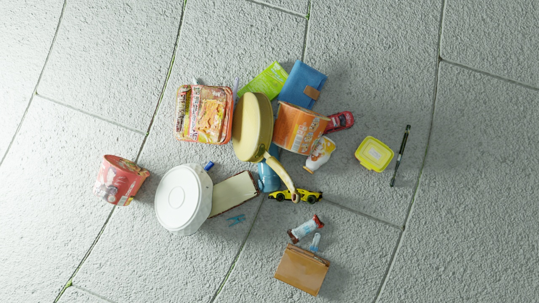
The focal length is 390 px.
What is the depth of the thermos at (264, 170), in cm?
110.6
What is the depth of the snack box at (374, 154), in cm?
107.2
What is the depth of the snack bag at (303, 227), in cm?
109.4
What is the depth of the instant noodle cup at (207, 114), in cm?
110.9
